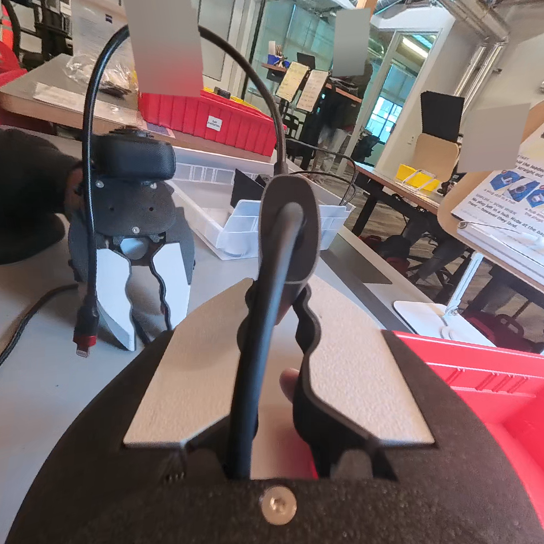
[request] does the grey hub located at (307, 249) exceed 5.9 in in distance from the camera
(yes/no)
[reply] No.
[request] Less than 30 in between the lens and pixel (531, 159)? (yes/no)
[reply] Yes.
[request] For this image, determine the depth of pixel (345, 398). In inches, please.
[reply] 2.7
[request] Camera-wise, pixel (92, 208) or pixel (326, 414), which is closer?
[reply] pixel (326, 414)
